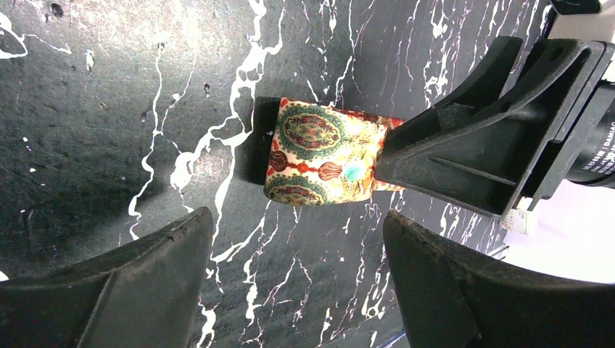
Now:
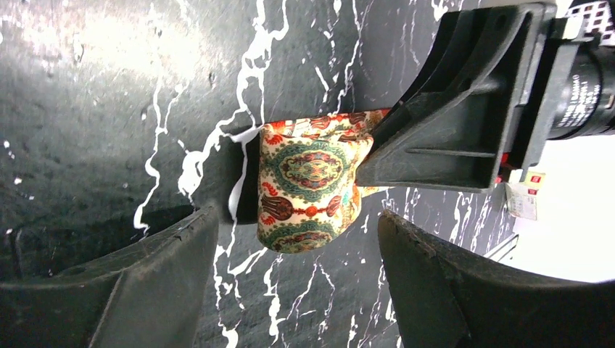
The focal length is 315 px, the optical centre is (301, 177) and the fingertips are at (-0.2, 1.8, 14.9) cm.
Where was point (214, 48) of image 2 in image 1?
[211, 62]
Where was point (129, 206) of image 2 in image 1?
[125, 196]
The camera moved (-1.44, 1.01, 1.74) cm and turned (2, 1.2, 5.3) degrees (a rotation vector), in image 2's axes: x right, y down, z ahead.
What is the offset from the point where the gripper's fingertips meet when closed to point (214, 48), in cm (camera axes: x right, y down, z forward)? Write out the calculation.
Match in image 1: (211, 62)
Lens distortion: small
Corrected for the turn = (211, 62) rotated by (-2, -1.2, -5.3) degrees = (195, 83)
Parallax in y = 83 - 48 = 35 px
Pixels from centre = 83 - 177 = -94 px
Depth = (focal length × move down - pixels from centre × move ahead) / parallax = (315 × 1.01 - (-94) × 1.74) / 35 = (318.15 - (-163.56)) / 35 = 481.71 / 35 = 13.8 cm
Right of the camera = (x - centre x) × depth / focal length = (214 - 301) × 13.8 / 315 = -3.8 cm
Down from the camera = (y - centre y) × depth / focal length = (48 - 177) × 13.8 / 315 = -5.7 cm
From the fingertips = (right, down, depth) - fingertips = (-3.8, -5.7, 13.8) - (-0.2, 1.8, 14.9) = (-3.6, -7.5, -1.1) cm
Between the fingers? no
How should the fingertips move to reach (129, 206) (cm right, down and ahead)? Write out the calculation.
Match in image 1: (125, 196)
Lens distortion: small
Corrected for the turn = (125, 196) rotated by (-2, -1.2, -5.3) degrees = (119, 224)
Parallax in y = 224 - 206 = 18 px
Pixels from centre = 224 - 177 = 47 px
Depth = (focal length × move down - pixels from centre × move ahead) / parallax = (315 × 1.01 - 47 × 1.74) / 18 = (318.15 - 81.78) / 18 = 236.37 / 18 = 13.1 cm
Right of the camera = (x - centre x) × depth / focal length = (129 - 301) × 13.1 / 315 = -7.2 cm
Down from the camera = (y - centre y) × depth / focal length = (206 - 177) × 13.1 / 315 = 1.2 cm
From the fingertips = (right, down, depth) - fingertips = (-7.2, 1.2, 13.1) - (-0.2, 1.8, 14.9) = (-7.0, -0.6, -1.8) cm
Between the fingers? no
